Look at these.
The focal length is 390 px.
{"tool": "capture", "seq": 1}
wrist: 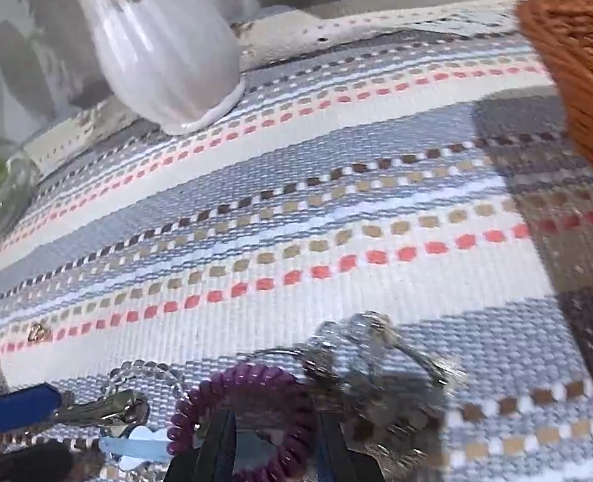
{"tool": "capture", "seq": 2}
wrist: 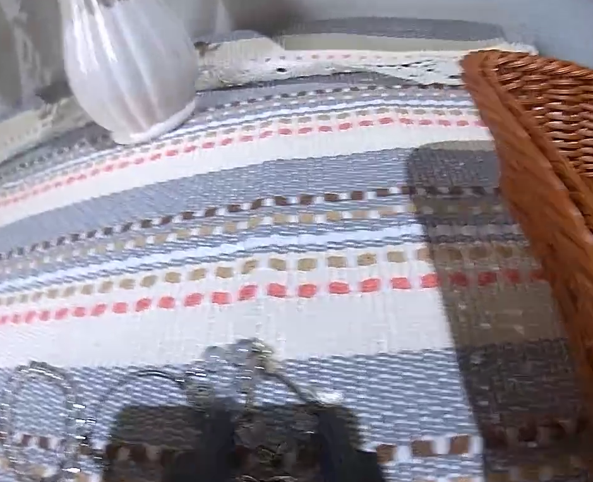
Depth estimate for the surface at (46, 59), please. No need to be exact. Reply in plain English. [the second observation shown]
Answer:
Around 13 inches.
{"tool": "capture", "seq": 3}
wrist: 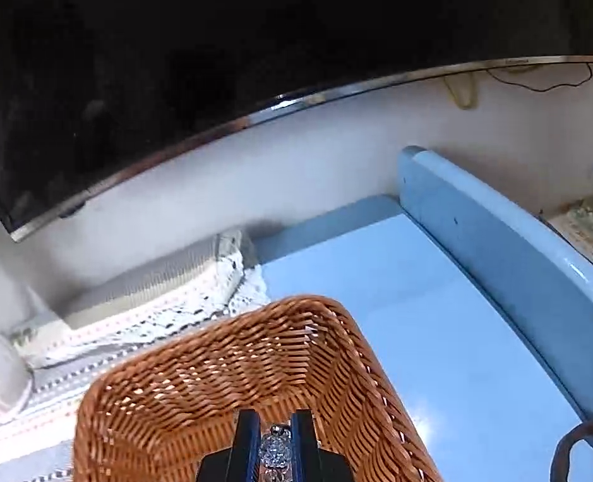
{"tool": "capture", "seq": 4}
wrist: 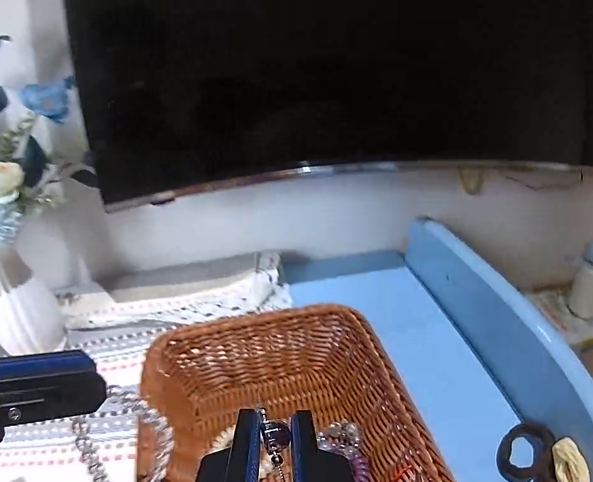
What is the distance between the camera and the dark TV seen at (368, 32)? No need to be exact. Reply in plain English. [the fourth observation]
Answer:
About 14 inches.
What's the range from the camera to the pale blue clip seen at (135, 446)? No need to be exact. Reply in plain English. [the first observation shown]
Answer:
5 inches from the camera.
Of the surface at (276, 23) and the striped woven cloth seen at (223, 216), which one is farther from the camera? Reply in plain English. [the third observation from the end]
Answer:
The surface at (276, 23) is further away.
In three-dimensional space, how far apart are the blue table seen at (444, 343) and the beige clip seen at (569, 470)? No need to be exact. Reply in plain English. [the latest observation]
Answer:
About 8 inches.
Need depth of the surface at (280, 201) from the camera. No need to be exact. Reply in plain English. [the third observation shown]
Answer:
Roughly 18 inches.
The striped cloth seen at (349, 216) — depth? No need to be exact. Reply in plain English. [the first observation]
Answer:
Somewhere near 7 inches.
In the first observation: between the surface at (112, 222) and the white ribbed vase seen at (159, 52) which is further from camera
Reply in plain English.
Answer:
It's the surface at (112, 222).
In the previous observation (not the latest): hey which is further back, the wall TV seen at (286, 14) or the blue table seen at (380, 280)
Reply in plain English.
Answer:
It's the blue table.
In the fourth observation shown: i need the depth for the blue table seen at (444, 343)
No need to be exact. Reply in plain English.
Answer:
The camera is 15 inches from the blue table seen at (444, 343).
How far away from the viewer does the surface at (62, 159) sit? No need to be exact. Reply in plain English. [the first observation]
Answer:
I'd estimate 14 inches.
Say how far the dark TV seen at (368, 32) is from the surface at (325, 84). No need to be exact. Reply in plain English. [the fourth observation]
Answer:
Roughly 3 inches in a straight line.
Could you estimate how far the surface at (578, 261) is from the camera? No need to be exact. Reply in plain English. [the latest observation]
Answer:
About 24 inches from the camera.
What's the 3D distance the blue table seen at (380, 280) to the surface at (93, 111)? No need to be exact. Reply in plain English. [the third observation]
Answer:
roughly 11 inches
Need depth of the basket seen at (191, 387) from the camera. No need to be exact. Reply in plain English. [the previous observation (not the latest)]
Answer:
The camera is 10 inches from the basket seen at (191, 387).
